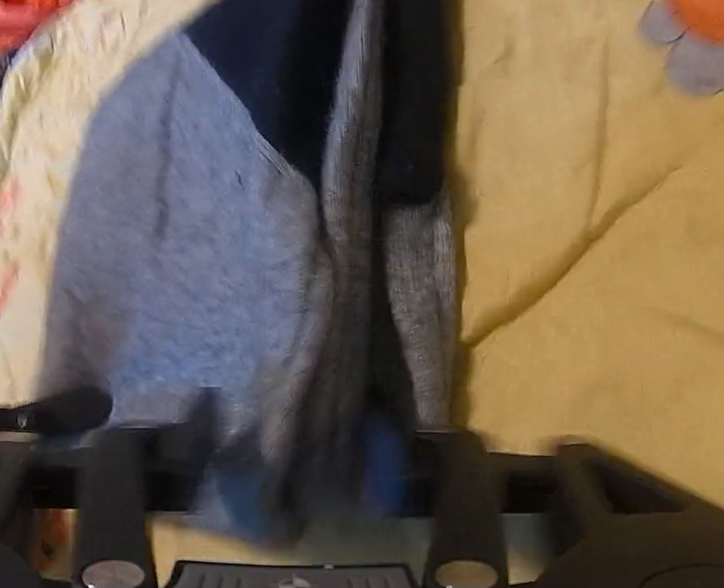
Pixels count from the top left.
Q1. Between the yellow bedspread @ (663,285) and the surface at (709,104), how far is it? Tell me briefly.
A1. Close to 0.047 metres.

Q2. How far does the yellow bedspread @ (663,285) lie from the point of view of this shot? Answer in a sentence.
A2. The yellow bedspread @ (663,285) sits about 0.119 metres away.

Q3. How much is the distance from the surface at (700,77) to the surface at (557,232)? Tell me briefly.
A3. About 0.055 metres, straight-line.

